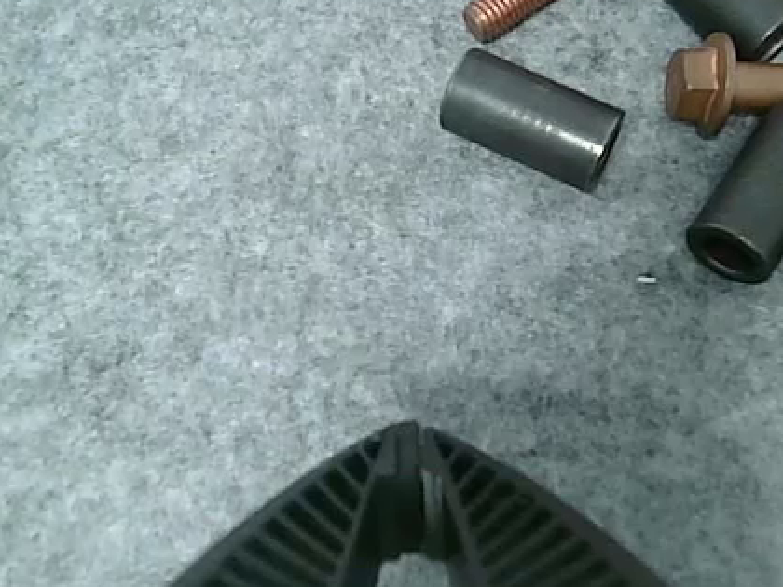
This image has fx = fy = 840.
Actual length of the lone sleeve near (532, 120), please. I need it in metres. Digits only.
0.035
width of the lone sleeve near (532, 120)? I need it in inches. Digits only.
0.7
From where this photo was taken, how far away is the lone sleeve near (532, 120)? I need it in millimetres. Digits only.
164
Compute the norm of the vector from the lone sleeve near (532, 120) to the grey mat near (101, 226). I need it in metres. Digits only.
0.091
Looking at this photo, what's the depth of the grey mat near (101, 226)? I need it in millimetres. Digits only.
175
